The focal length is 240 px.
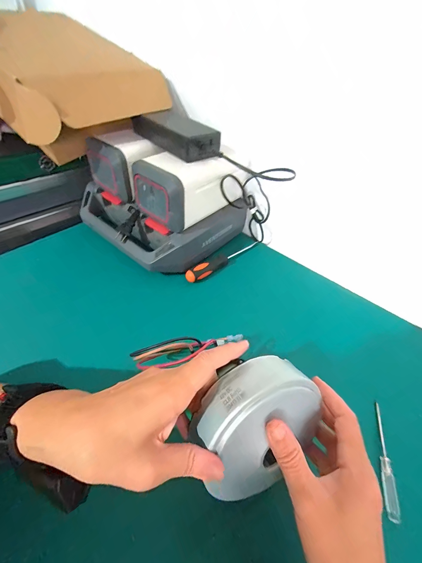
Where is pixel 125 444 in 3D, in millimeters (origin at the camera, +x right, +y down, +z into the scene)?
(-55, 105, 155)

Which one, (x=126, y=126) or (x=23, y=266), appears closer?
(x=126, y=126)

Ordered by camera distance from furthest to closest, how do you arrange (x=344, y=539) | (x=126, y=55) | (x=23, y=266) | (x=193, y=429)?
(x=23, y=266) > (x=126, y=55) > (x=193, y=429) > (x=344, y=539)

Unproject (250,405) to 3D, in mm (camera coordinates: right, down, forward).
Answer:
(30, 95, 185)

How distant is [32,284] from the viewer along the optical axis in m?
0.51

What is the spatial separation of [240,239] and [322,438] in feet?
1.27

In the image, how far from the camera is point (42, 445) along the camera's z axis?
0.16 meters

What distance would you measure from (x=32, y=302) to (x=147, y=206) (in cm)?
34.7

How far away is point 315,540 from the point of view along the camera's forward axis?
0.15 m

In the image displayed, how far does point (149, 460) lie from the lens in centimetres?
15.7

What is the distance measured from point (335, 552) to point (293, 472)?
0.04m

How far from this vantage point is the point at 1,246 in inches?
20.10

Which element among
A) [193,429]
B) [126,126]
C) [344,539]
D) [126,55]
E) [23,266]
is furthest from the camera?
[23,266]

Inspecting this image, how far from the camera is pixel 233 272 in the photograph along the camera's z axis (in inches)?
18.49

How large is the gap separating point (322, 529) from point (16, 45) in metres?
0.76

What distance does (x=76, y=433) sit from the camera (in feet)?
0.53

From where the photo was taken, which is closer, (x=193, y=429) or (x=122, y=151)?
(x=193, y=429)

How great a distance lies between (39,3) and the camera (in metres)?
0.62

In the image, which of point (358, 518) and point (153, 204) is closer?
point (358, 518)

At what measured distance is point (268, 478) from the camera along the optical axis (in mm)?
211

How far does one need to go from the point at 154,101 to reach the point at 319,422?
0.61 meters

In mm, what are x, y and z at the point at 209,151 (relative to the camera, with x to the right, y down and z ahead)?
(-2, -212, 394)

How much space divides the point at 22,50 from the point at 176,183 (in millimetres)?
423
